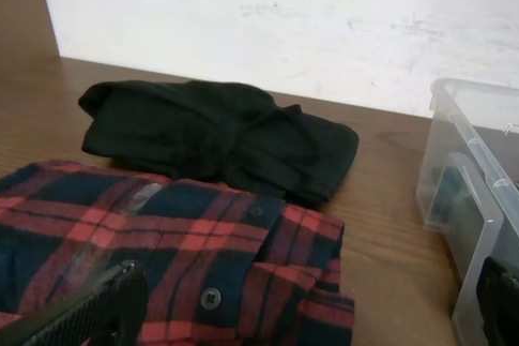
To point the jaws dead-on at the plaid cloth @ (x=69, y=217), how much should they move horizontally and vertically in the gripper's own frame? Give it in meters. 0.162 meters left; 0.072 meters down.
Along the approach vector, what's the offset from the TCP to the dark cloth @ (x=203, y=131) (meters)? 0.254 meters.
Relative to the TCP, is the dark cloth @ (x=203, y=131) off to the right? No.
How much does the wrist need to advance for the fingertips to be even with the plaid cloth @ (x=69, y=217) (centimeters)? 12.3 centimeters.
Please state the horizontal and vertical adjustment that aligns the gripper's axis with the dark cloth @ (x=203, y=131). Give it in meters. 0.102 meters left; 0.061 meters down.
